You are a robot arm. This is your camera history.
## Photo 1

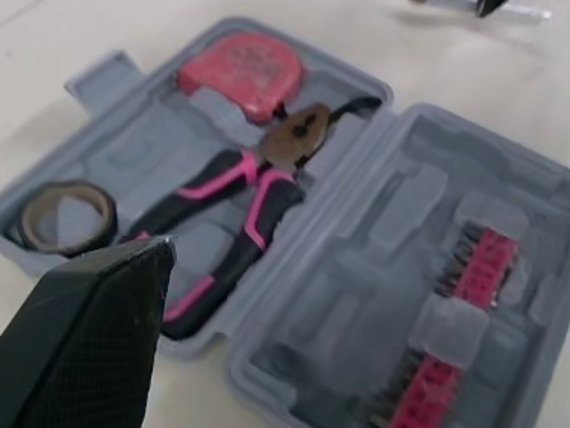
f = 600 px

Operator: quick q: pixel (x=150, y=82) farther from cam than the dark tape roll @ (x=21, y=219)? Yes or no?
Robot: yes
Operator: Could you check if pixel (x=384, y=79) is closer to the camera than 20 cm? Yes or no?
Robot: no
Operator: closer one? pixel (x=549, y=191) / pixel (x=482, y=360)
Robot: pixel (x=482, y=360)
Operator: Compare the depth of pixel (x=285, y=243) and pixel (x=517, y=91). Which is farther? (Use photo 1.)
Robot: pixel (x=517, y=91)
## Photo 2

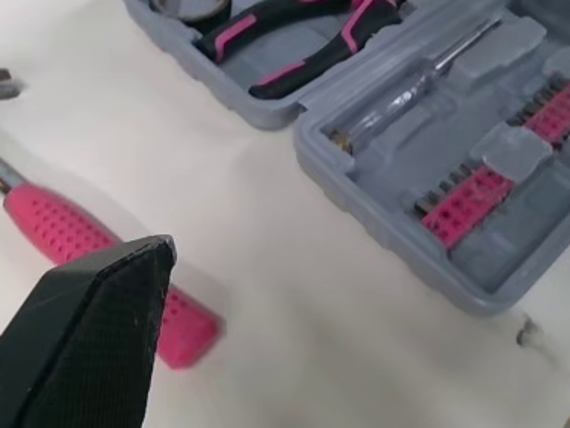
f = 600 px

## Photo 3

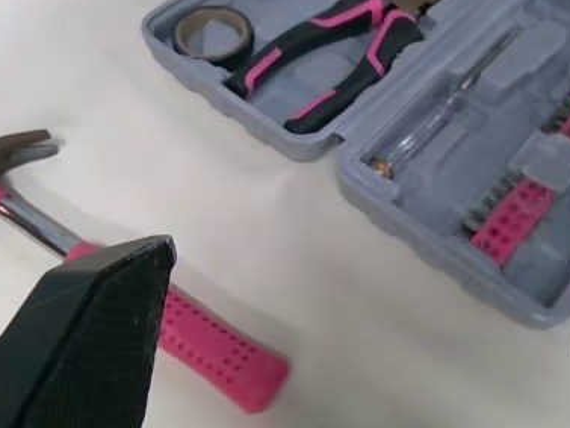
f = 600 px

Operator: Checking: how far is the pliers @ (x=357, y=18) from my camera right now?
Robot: ~31.4 cm
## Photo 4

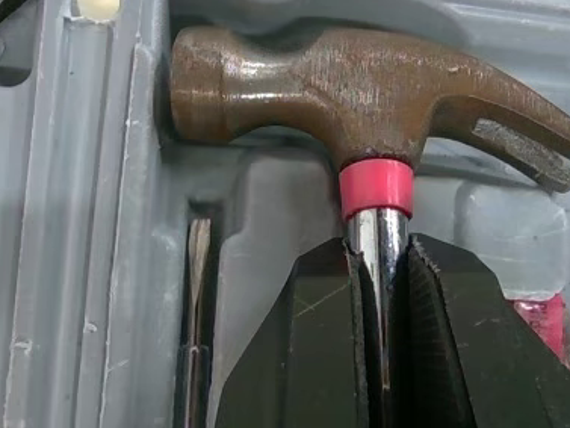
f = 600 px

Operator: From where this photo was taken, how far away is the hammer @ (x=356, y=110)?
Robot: ~10.0 cm
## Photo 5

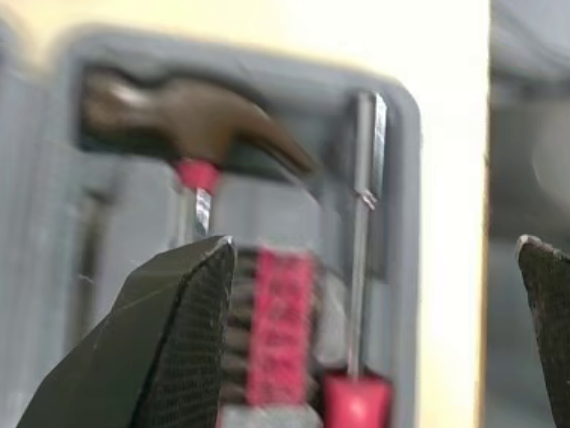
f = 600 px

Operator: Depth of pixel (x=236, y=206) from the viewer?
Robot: ~18.7 cm
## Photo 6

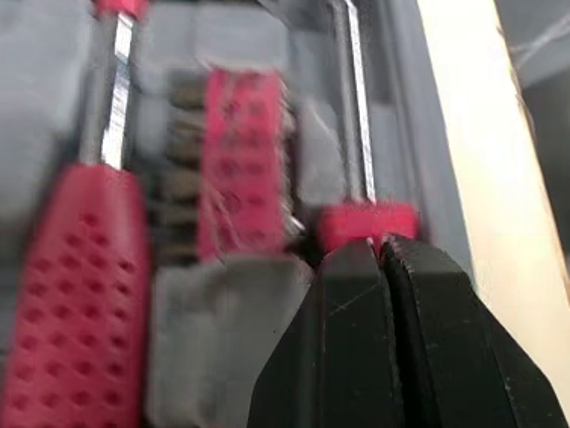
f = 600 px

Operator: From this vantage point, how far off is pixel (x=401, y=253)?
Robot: ~8.8 cm
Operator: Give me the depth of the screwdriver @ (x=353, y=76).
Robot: ~14.9 cm
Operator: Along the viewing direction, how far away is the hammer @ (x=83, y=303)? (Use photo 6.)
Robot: ~10.5 cm
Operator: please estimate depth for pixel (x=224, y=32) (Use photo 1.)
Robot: ~36.3 cm
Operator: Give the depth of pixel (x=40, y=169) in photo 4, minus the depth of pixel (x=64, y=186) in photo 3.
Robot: -17.6 cm
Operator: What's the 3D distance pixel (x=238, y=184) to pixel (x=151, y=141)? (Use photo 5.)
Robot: ~2.9 cm
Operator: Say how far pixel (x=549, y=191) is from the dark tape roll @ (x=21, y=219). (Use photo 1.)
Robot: ~26.6 cm
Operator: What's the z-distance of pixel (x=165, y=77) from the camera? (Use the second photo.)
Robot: ~29.4 cm
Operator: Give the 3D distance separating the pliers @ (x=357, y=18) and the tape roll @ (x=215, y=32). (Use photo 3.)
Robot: ~7.6 cm
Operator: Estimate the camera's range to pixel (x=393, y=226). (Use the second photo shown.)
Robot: ~23.9 cm
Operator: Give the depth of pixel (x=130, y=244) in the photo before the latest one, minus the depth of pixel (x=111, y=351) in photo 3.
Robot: 10.1 cm
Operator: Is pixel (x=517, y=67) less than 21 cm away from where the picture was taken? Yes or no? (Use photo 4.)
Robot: yes
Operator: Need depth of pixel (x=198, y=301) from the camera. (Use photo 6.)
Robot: ~11.0 cm
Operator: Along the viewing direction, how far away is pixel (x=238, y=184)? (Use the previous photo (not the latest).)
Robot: ~18.8 cm
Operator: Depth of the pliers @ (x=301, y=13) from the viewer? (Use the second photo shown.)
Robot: ~30.9 cm
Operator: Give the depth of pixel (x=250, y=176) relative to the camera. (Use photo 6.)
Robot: ~12.4 cm
